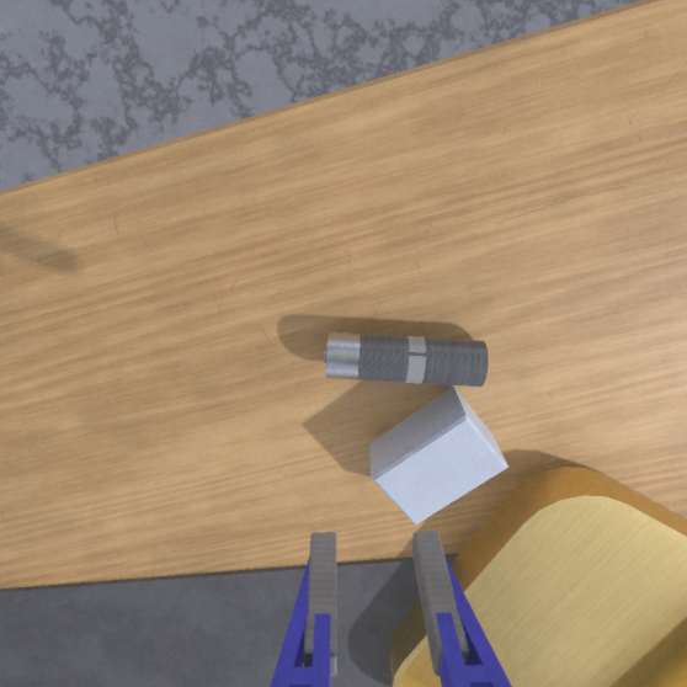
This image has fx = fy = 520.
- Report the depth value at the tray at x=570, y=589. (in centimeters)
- 28.4 centimeters.
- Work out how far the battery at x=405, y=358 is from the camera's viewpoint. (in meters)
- 0.222 meters.
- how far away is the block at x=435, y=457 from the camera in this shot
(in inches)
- 8.9 inches.
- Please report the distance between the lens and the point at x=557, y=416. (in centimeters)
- 25.4 centimeters.
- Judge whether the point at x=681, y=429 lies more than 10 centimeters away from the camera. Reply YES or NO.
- YES.
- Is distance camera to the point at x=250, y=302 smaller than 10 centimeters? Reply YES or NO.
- NO.
